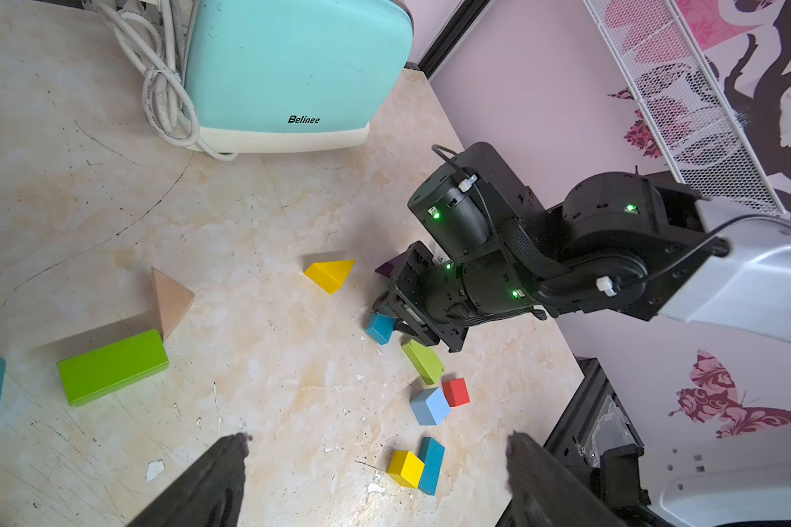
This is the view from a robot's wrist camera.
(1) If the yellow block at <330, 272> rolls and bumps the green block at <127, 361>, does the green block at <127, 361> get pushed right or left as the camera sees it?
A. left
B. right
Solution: A. left
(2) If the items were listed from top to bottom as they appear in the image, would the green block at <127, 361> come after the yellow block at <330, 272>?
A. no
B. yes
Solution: B. yes
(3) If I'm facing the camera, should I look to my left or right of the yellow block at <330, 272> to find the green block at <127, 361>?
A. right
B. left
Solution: A. right
